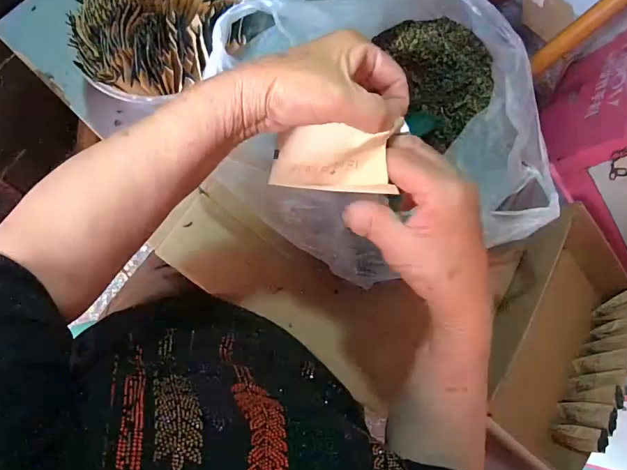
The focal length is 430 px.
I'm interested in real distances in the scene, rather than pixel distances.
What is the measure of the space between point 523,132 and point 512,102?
3.3cm

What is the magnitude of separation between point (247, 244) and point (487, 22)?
356mm

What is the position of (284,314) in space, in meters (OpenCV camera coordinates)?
(-0.029, 0.082, 0.433)

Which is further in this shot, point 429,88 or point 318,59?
point 429,88

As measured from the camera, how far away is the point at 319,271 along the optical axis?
0.452 meters

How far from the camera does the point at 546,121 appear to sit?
77.0 centimetres

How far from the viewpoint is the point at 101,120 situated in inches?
15.81

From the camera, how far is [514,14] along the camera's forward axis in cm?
81.8

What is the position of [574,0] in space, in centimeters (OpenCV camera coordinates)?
(69.0, -60.1, 82.5)

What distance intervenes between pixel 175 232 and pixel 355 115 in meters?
0.243

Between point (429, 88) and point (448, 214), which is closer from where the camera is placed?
point (448, 214)

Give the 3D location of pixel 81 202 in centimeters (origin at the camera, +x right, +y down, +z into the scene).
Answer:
(-12.4, -1.9, 20.6)

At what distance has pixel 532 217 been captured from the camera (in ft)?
1.224

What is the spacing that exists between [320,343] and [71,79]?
393 mm

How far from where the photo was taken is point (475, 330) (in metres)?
0.268

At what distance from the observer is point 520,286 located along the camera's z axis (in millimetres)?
550

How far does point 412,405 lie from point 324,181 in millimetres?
184

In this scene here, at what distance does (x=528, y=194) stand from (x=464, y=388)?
0.887 ft

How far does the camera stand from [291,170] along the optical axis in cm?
31.7

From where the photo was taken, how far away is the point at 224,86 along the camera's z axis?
0.774ft
